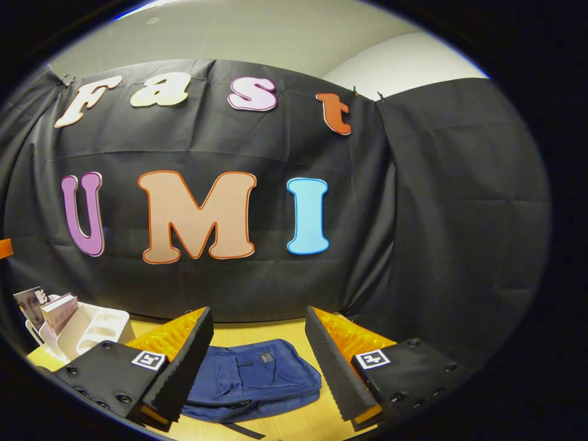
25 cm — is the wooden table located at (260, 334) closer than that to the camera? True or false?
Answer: False
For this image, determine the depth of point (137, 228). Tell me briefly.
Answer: Maybe 44.0 cm.
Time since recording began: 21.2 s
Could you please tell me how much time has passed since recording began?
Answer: 21.2 seconds have passed since recording began.
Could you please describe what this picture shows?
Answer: A two-jawed gripper reaches over a light wooden table holding a folded or flat fabric item and a desk organiser, in front of a dark curtain decorated with large colourful letters.
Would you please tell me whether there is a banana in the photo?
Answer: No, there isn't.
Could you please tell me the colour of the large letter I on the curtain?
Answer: Light blue.
